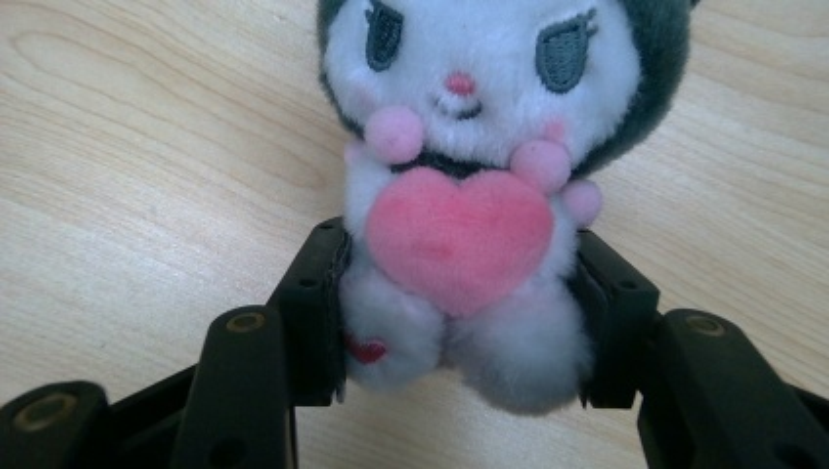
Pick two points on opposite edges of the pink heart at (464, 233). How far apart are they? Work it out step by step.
Actual size ≈ 2.9 cm
Edge pixels: (388, 188), (529, 273)
Apparent size = √((529 − 388)² + (273 − 188)²) = 165 px
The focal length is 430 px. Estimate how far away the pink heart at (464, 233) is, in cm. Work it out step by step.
Distance = focal length × actual size / apparent size = 430 × 2.9 / 165 = 7.6 cm
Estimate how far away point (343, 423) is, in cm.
13.9
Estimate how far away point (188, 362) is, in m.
0.14
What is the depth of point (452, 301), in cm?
7.5
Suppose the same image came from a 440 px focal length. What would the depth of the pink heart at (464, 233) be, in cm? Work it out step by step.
Distance = focal length × actual size / apparent size = 440 × 2.9 / 165 = 7.7 cm
